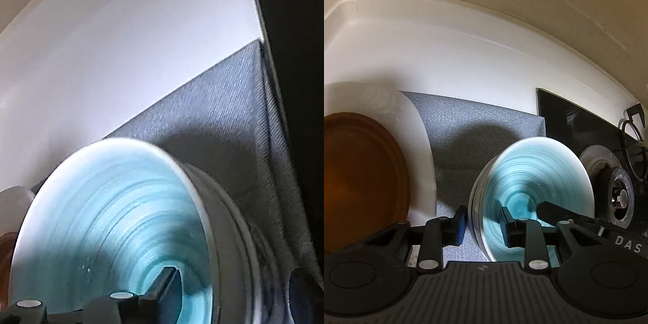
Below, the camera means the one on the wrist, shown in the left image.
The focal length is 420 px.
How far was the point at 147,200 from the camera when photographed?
18.7 cm

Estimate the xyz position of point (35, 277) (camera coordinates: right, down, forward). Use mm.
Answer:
(-59, 52, 185)

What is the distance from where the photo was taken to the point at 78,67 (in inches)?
15.00

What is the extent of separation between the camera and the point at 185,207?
0.179m

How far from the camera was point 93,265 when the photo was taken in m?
0.197

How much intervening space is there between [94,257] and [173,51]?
159mm

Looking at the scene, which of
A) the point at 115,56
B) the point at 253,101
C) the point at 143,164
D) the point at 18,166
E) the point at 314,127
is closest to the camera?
the point at 143,164

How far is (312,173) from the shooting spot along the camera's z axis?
193 mm

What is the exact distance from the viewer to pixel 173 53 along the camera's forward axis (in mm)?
293

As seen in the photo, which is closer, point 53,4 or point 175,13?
point 175,13

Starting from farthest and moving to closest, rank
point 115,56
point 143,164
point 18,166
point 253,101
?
point 18,166 > point 115,56 > point 253,101 > point 143,164

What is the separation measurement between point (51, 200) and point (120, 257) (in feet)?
0.140

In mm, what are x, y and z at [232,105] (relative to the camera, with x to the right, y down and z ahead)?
(38, -31, 232)

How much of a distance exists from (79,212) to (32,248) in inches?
1.08

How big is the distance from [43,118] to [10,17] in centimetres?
11.2

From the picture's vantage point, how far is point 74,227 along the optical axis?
191 mm

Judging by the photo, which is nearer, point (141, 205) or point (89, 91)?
point (141, 205)

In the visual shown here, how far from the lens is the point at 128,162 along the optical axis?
0.562 feet

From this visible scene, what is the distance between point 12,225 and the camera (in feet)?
1.071

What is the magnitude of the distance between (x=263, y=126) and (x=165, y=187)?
0.217 ft

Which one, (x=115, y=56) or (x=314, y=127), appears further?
(x=115, y=56)

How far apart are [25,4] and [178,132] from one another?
23.8cm

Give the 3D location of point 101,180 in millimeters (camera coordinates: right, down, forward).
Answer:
(-26, 8, 182)
